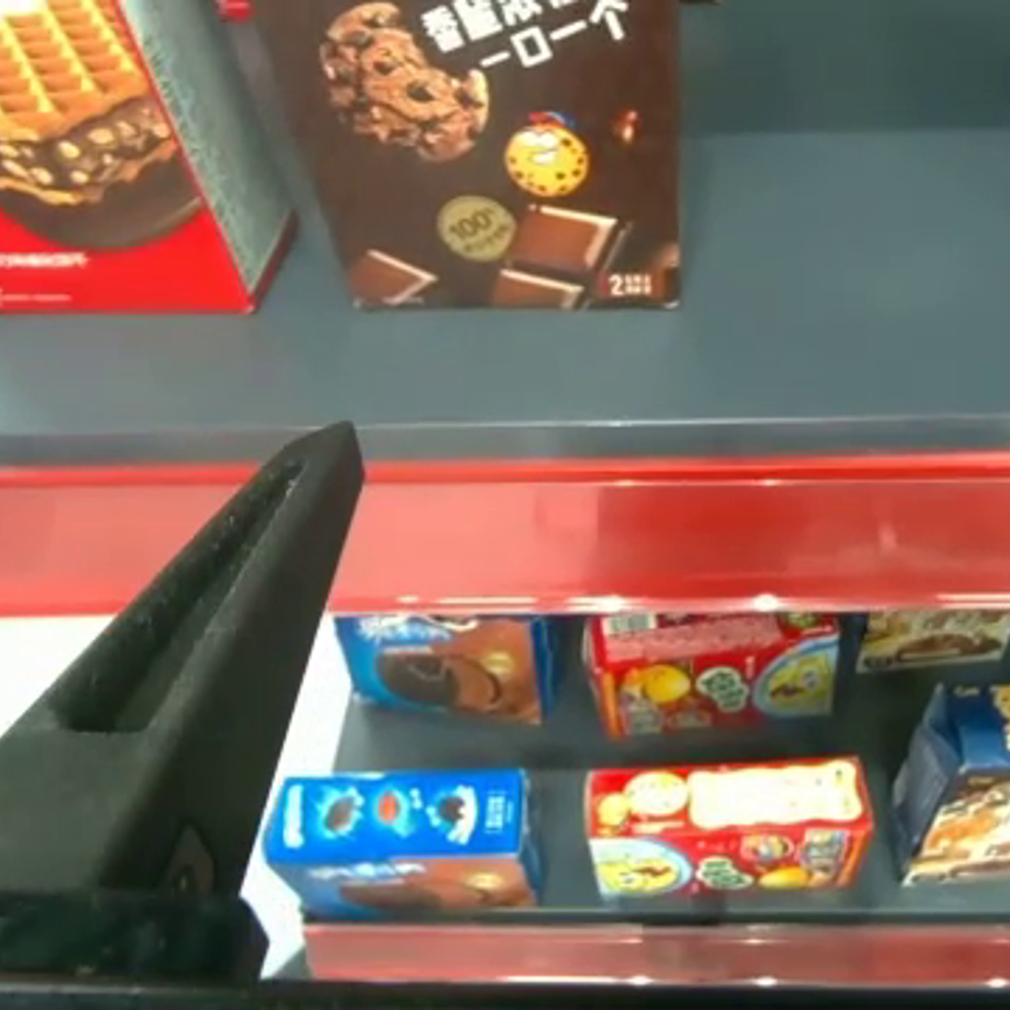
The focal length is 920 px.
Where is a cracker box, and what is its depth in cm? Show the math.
Pixel: (728, 826)
Edge pixels: (590, 835), (871, 821)
Apparent size = √((871 - 590)² + (835 - 821)²) = 281 px
True size ≈ 14.0 cm
Depth = focal length × true size / apparent size = 920 × 14.0 / 281 = 45.8 cm
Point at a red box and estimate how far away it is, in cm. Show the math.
Pixel: (688, 671)
Edge pixels: (590, 676), (834, 676)
Apparent size = 834 - 590 = 244 px
True size ≈ 14.3 cm
Depth = focal length × true size / apparent size = 920 × 14.3 / 244 = 53.9 cm
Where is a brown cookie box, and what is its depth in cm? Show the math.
Pixel: (483, 110)
Edge pixels: (304, 154), (677, 154)
Apparent size = 677 - 304 = 373 px
True size ≈ 8.5 cm
Depth = focal length × true size / apparent size = 920 × 8.5 / 373 = 21.0 cm
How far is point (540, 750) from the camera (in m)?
0.557
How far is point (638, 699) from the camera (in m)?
0.537
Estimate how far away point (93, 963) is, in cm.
6.2
